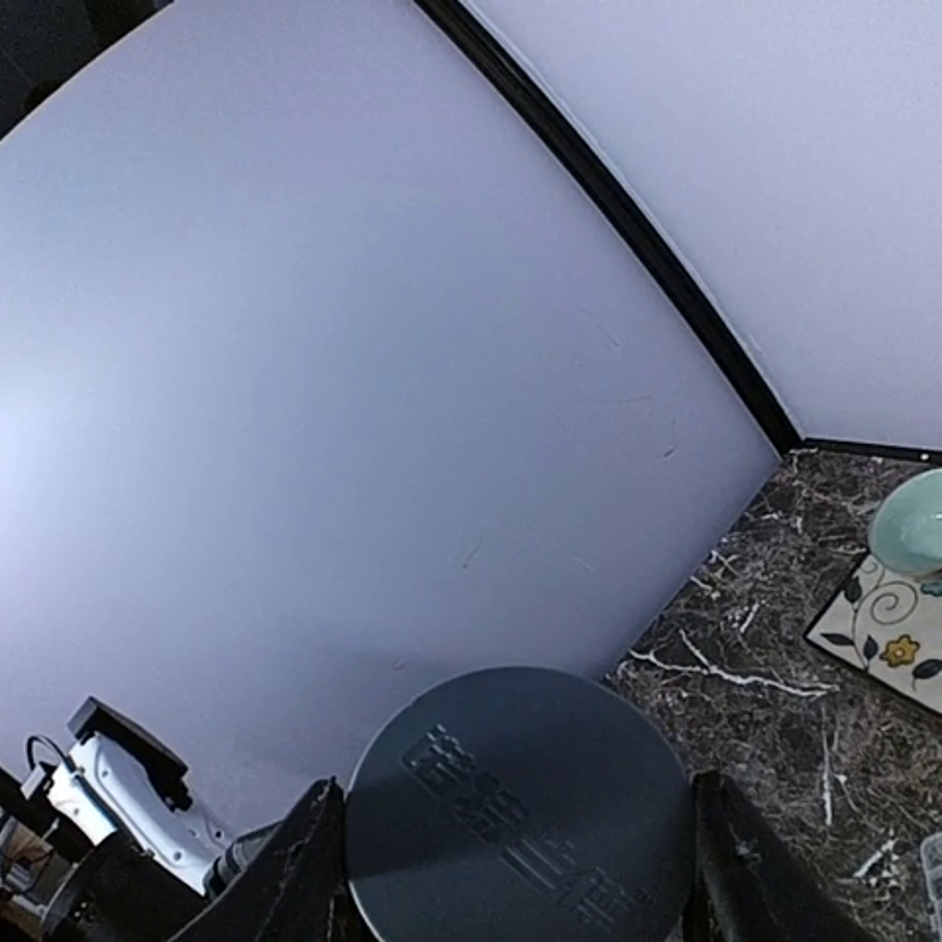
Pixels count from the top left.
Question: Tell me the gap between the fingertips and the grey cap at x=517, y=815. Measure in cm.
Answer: 1.1

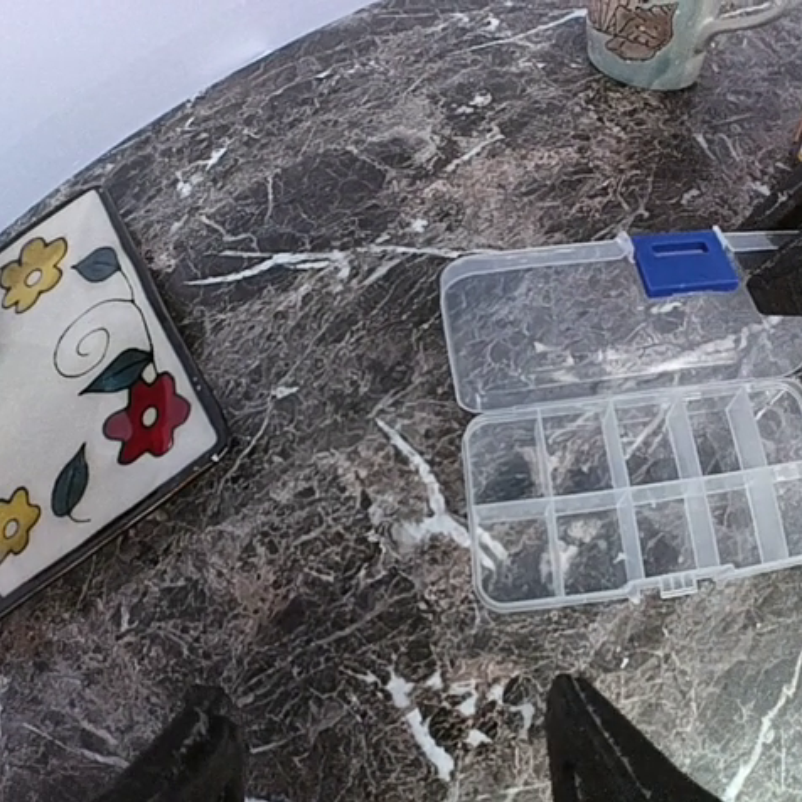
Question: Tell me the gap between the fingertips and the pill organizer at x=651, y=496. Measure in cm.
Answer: 13.1

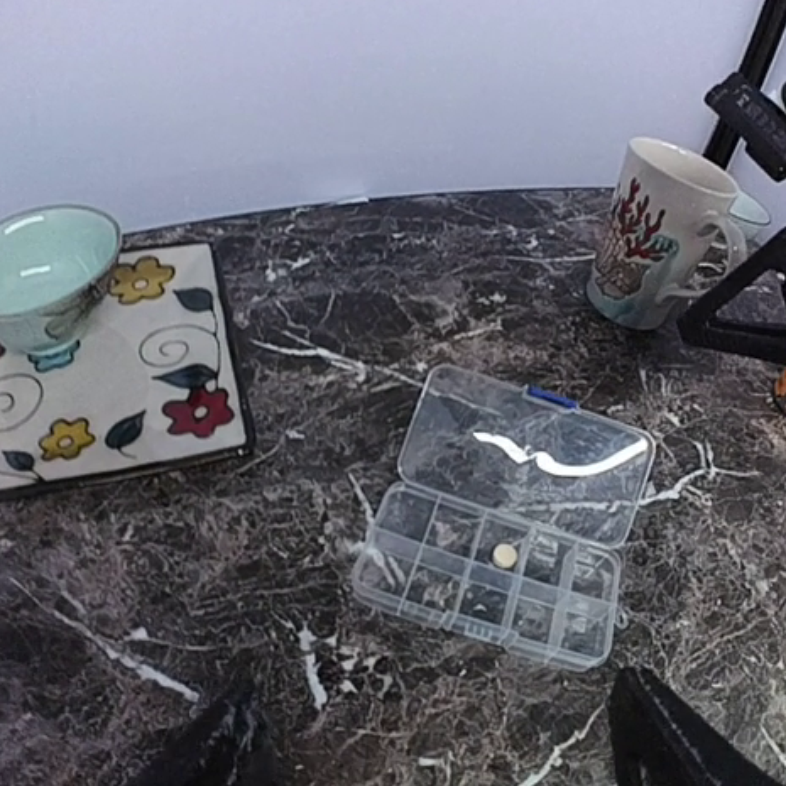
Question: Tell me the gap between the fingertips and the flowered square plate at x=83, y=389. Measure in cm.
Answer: 30.6

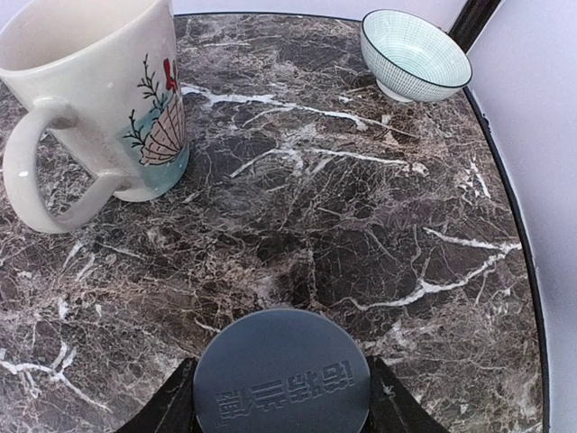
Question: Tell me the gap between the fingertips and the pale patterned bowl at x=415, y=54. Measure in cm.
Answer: 31.2

